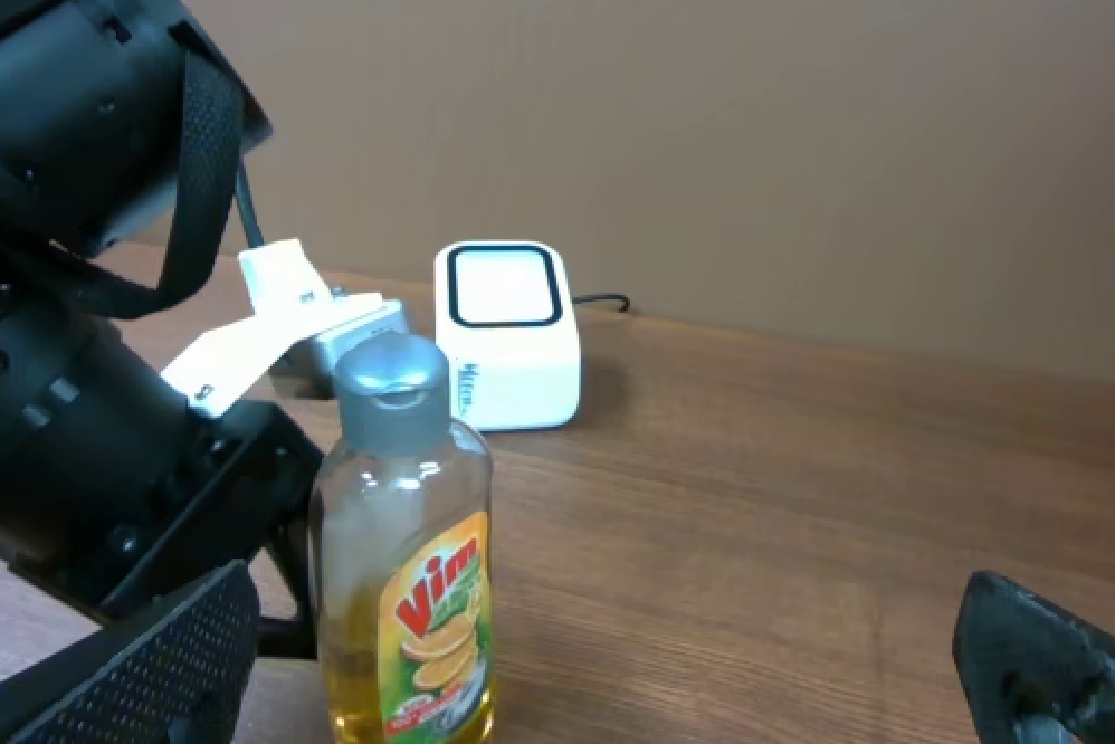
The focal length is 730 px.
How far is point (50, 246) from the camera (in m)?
0.182
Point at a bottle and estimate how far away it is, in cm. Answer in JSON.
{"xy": [403, 477], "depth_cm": 19.2}
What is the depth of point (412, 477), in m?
0.192
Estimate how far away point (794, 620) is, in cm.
33.6
